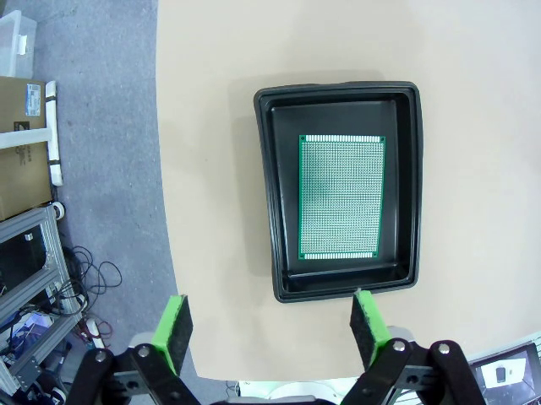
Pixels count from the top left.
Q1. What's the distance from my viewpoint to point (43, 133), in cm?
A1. 106.5 cm.

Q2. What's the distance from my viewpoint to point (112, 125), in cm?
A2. 110.9 cm.

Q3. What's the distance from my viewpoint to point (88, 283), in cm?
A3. 131.9 cm.

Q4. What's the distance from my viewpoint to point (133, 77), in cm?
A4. 105.5 cm.

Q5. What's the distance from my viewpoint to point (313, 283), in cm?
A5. 28.9 cm.

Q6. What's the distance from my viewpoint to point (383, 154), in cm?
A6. 26.4 cm.

